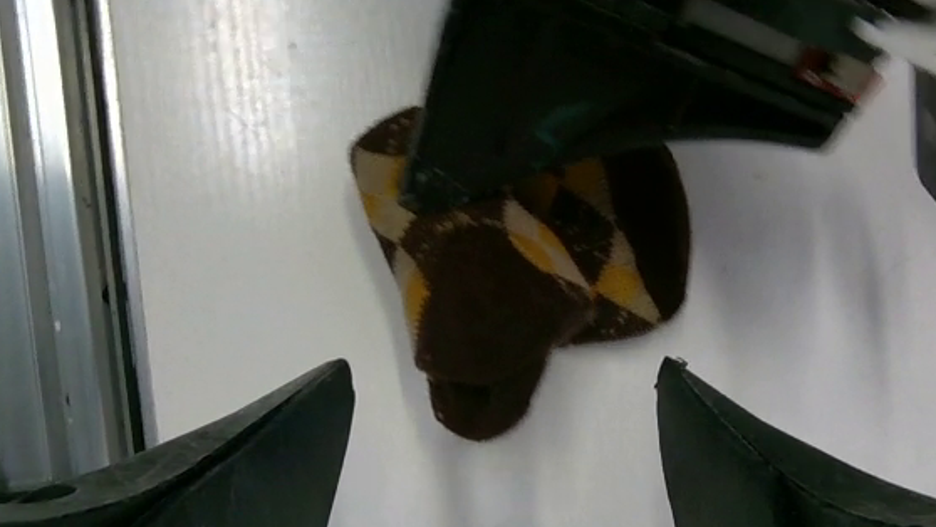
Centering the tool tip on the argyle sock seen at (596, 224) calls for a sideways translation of 0.029 meters right.
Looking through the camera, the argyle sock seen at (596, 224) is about 0.232 meters away.
